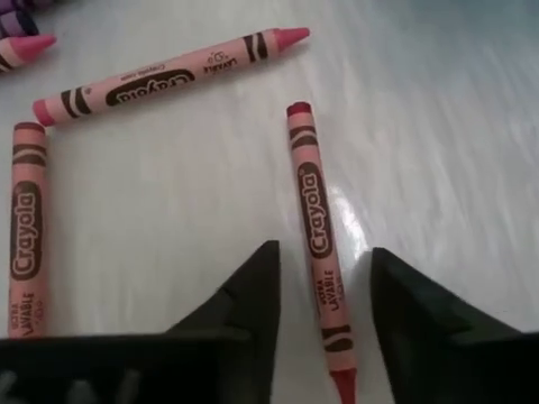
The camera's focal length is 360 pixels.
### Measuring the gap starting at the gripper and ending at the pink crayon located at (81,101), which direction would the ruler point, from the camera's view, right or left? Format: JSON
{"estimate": "left"}

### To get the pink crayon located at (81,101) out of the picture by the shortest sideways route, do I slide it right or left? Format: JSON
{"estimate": "left"}

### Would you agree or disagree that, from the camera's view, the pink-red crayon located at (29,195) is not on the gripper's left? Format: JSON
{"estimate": "disagree"}

